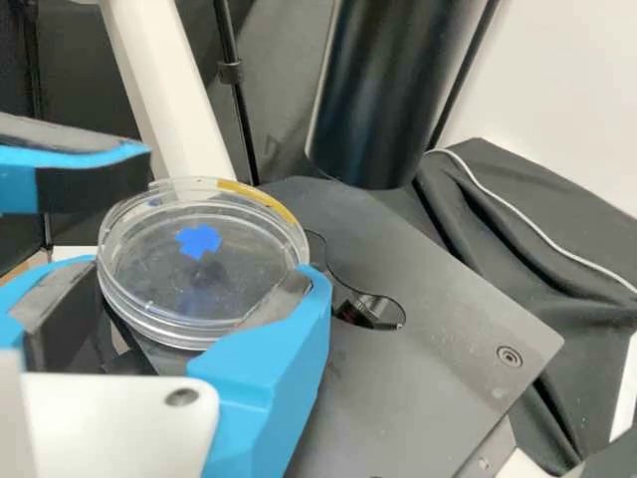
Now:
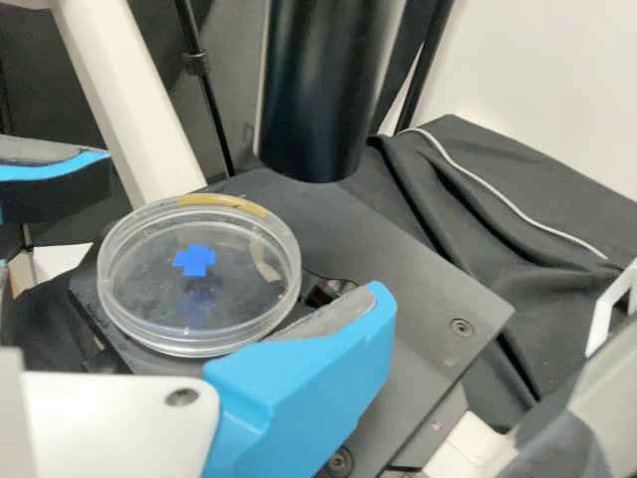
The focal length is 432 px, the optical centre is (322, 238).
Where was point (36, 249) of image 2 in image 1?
[55, 248]
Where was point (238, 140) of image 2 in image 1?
[260, 152]
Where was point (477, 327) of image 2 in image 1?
[525, 357]
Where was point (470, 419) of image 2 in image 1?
[519, 458]
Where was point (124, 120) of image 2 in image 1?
[164, 119]
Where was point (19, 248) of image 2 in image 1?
[39, 246]
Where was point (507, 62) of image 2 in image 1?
[539, 88]
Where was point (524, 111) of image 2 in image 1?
[554, 137]
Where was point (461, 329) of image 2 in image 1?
[509, 358]
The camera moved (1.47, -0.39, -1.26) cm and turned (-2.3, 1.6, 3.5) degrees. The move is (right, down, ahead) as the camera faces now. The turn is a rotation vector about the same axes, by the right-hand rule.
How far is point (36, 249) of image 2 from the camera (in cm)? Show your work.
Match in image 1: (55, 248)
Lens distortion: small
With the camera's turn undone = (55, 248) rotated by (2.3, -1.6, -3.5) degrees = (39, 248)
Parallax in x = 39 − 36 = 3 px, too small to triangulate
Estimated depth ≈ 99.4 cm
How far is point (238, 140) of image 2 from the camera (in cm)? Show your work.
Match in image 1: (260, 152)
Lens distortion: small
With the camera's turn undone = (260, 152) rotated by (2.3, -1.6, -3.5) degrees = (241, 138)
Parallax in x = 241 − 238 = 3 px, too small to triangulate
Estimated depth ≈ 102.2 cm
